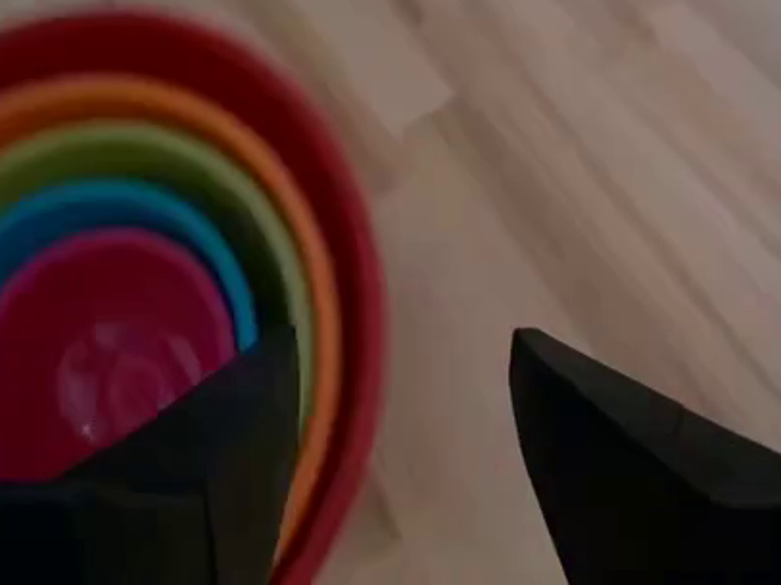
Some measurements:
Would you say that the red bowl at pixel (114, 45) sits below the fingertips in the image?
No.
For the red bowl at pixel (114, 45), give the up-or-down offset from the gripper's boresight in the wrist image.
Offset is 0.042 m up.
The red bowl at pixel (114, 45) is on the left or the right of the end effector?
Left, as far as I can tell.
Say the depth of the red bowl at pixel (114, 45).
Looks like 0.255 m.
